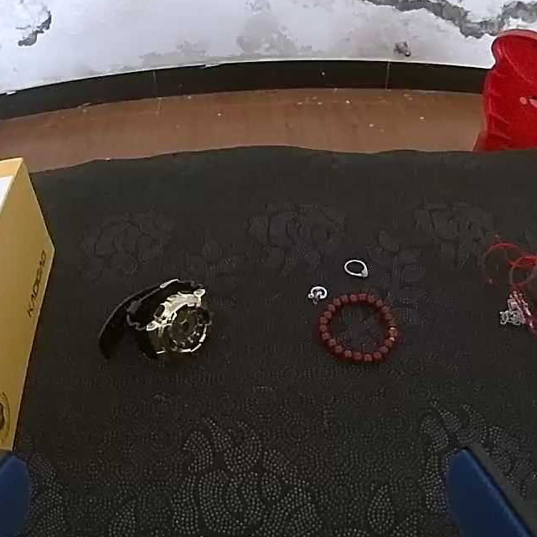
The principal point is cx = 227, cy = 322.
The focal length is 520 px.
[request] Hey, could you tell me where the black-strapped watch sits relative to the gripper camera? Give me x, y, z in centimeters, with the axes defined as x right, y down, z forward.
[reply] -4.6, 1.0, 36.6
